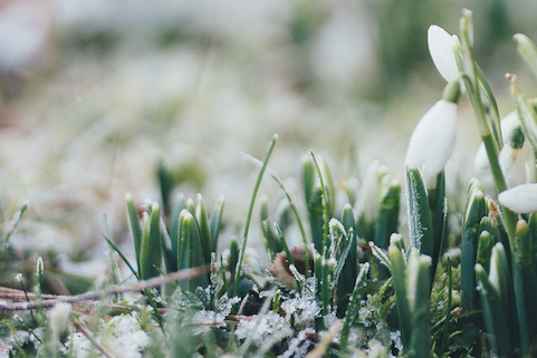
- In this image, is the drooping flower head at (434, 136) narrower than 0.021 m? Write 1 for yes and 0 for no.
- 1
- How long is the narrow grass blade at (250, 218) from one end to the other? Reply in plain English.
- Measured end to end, the narrow grass blade at (250, 218) is approximately 0.045 m.
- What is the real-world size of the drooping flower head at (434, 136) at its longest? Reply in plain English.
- Judging from the image, the drooping flower head at (434, 136) is about 0.023 m long.
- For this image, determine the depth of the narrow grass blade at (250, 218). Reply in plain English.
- The range from the camera to the narrow grass blade at (250, 218) is 0.176 m.
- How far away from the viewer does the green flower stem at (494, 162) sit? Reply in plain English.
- From the lens, the green flower stem at (494, 162) is about 0.137 m away.
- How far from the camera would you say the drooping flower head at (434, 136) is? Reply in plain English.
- The estimated depth of the drooping flower head at (434, 136) from the camera is 0.134 m.
